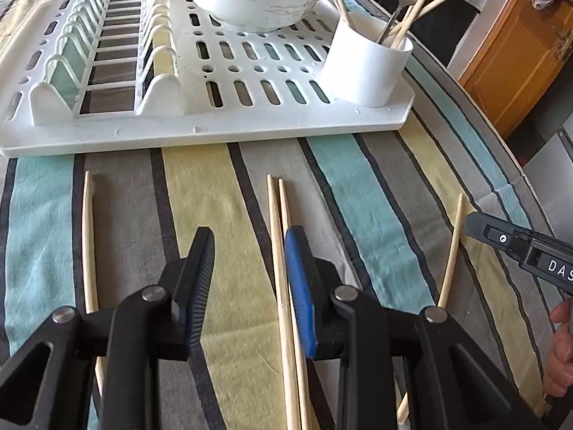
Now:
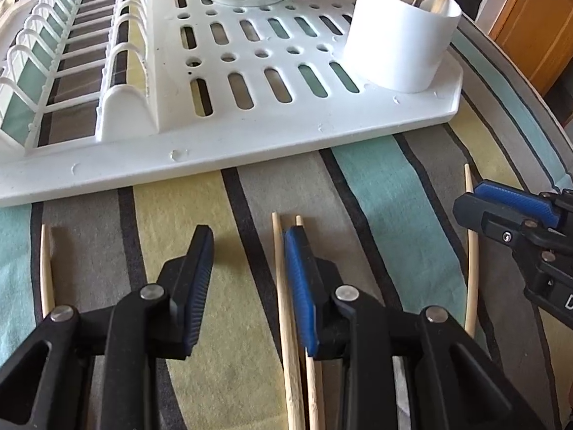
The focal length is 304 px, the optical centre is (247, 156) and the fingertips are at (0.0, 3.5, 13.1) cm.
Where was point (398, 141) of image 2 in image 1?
[356, 139]
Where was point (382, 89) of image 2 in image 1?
[347, 102]
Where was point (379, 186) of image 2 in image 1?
[341, 168]
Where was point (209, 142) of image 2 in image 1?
[221, 124]
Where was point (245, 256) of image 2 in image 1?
[244, 204]
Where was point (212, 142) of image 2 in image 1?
[223, 124]
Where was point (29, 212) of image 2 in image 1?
[72, 162]
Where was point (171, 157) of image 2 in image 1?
[194, 131]
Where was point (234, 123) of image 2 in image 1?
[239, 114]
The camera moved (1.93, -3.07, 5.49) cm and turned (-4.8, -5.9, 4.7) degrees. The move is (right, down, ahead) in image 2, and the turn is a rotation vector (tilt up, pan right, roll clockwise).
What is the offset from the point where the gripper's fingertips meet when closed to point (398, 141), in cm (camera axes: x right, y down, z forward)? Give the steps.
Same point in image 1: (356, 139)
Lens distortion: noticeable, but triangulation still works here
Corrected for the turn = (356, 139) rotated by (4.8, 5.9, -4.7) degrees = (391, 101)
Disparity in y = 101 − 141 = -40 px
Pixels from centre = 101 − 156 = -55 px
Depth = (focal length × move down − pixels from centre × move ahead) ÷ disparity = (304 × (-3.07) − (-55) × 5.49) ÷ (-40) = (-933.28 − (-301.95)) ÷ (-40) = -631.33 ÷ (-40) = 15.8 cm
Right of the camera ≈ 8.6 cm
Down from the camera ≈ -0.9 cm
From the fingertips = (right, down, depth) − fingertips = (8.6, -0.9, 15.8) − (0.0, 3.5, 13.1) = (8.6, -4.4, 2.7) cm
Between the fingers? no
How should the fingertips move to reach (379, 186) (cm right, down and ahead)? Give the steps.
Same point in image 1: (341, 168)
Lens distortion: small
Corrected for the turn = (341, 168) rotated by (4.8, 5.9, -4.7) degrees = (376, 133)
Disparity in y = 133 − 186 = -53 px
Pixels from centre = 133 − 156 = -23 px
Depth = (focal length × move down − pixels from centre × move ahead) ÷ disparity = (304 × (-3.07) − (-23) × 5.49) ÷ (-53) = (-933.28 − (-126.27)) ÷ (-53) = -807.01 ÷ (-53) = 15.2 cm
Right of the camera ≈ 7.1 cm
Down from the camera ≈ 1.6 cm
From the fingertips = (right, down, depth) − fingertips = (7.1, 1.6, 15.2) − (0.0, 3.5, 13.1) = (7.1, -1.9, 2.1) cm
Between the fingers? no
